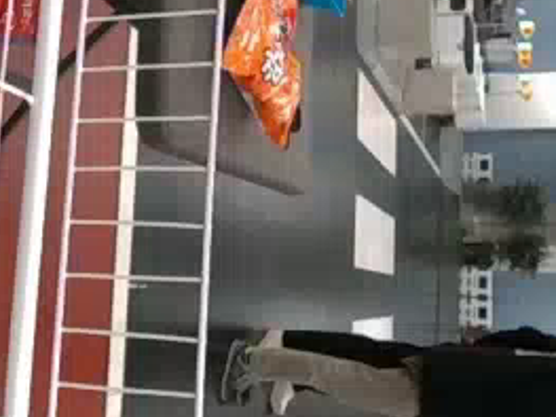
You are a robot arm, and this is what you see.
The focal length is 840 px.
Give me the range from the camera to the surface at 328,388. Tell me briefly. 3.22 meters, roughly.
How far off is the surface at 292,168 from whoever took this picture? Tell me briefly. The depth is 1.52 meters.
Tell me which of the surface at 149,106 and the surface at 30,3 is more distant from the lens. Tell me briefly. The more distant is the surface at 149,106.
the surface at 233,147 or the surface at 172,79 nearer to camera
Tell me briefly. It's the surface at 172,79.
